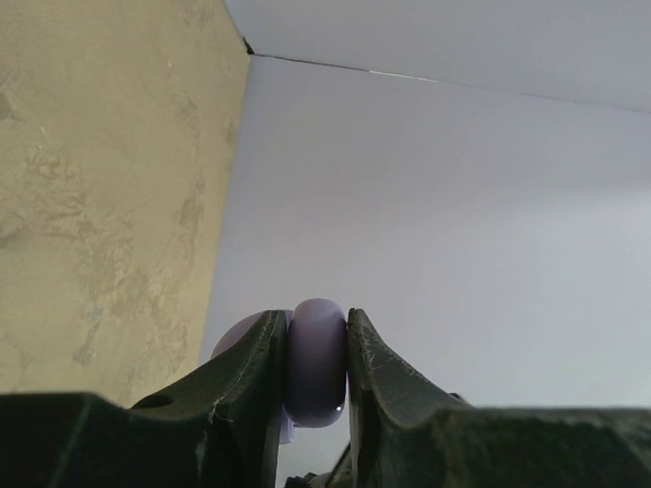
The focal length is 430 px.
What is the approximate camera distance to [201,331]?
0.75m

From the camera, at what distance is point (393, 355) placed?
3.90 inches

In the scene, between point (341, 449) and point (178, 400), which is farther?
point (341, 449)

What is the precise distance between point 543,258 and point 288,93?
57.5 centimetres

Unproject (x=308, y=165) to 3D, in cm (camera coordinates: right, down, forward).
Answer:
(-3.1, -14.7, 79.6)

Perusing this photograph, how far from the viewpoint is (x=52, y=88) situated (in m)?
0.31

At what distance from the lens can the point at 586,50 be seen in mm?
621

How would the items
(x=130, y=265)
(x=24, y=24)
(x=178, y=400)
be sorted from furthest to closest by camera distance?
(x=130, y=265), (x=24, y=24), (x=178, y=400)

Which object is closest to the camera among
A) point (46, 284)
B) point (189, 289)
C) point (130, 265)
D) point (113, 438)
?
point (113, 438)

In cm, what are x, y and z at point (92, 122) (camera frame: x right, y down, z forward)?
(-19.7, -10.2, 36.2)

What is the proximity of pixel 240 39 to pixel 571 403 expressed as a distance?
0.90 m

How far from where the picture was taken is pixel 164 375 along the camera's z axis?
0.61 meters

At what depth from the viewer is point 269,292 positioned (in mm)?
787

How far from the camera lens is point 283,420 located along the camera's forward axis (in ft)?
0.41

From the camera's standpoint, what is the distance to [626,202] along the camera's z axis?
0.79 meters

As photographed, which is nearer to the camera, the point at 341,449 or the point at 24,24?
the point at 24,24

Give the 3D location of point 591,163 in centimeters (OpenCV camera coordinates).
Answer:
(51.1, -15.5, 79.3)

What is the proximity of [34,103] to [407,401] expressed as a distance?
33.6 cm

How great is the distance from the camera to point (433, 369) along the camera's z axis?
0.79 metres

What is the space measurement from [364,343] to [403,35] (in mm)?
669

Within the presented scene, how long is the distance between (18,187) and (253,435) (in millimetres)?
301

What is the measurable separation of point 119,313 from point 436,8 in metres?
0.56
